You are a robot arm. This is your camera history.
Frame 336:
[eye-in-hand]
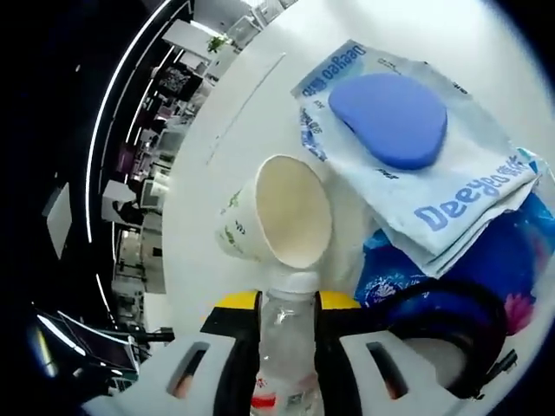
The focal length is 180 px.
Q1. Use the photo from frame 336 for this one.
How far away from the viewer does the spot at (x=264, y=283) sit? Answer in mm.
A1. roughly 169 mm

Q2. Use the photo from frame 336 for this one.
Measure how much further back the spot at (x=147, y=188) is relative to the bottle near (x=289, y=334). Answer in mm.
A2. roughly 1939 mm

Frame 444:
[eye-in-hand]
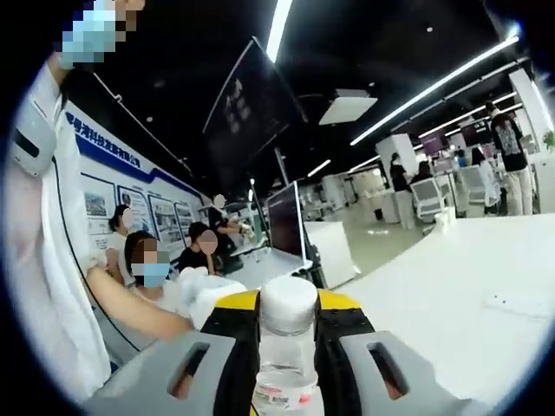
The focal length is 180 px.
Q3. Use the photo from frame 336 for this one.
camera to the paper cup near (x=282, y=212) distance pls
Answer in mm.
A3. roughly 107 mm

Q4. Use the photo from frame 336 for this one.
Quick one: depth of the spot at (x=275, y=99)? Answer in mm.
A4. roughly 239 mm

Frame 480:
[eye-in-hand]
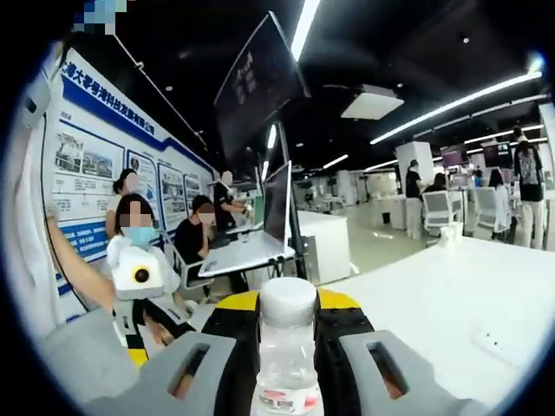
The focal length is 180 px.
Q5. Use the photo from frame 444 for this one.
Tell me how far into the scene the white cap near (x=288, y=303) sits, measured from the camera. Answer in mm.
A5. roughly 92 mm

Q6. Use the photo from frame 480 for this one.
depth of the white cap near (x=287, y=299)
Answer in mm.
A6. roughly 91 mm

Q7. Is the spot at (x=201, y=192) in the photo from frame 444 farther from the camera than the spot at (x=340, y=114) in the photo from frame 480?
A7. yes

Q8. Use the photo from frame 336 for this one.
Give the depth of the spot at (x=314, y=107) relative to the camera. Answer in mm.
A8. roughly 147 mm

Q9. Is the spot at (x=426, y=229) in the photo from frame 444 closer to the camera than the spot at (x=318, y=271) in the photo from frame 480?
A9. no

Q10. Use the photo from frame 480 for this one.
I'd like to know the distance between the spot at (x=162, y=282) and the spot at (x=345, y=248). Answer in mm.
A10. roughly 2016 mm

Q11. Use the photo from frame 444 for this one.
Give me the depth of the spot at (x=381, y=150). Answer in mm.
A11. roughly 4617 mm

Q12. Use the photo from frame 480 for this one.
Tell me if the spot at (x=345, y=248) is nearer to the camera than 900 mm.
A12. no

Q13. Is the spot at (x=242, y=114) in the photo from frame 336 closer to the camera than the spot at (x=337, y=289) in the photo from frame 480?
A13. yes

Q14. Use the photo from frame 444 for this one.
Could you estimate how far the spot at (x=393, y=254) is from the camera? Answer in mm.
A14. roughly 2443 mm

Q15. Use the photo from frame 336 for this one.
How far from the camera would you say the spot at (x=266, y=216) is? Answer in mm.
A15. roughly 99 mm

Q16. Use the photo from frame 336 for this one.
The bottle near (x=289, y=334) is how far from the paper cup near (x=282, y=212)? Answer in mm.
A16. roughly 110 mm

